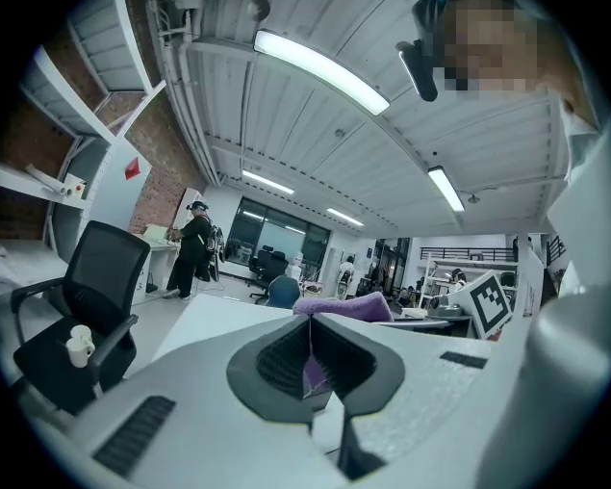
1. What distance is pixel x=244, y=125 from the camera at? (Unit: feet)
Around 6.2ft.
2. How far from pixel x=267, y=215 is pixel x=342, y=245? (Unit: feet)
Somewhere around 9.1ft.
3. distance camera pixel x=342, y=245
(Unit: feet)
Roughly 16.7ft from the viewpoint.
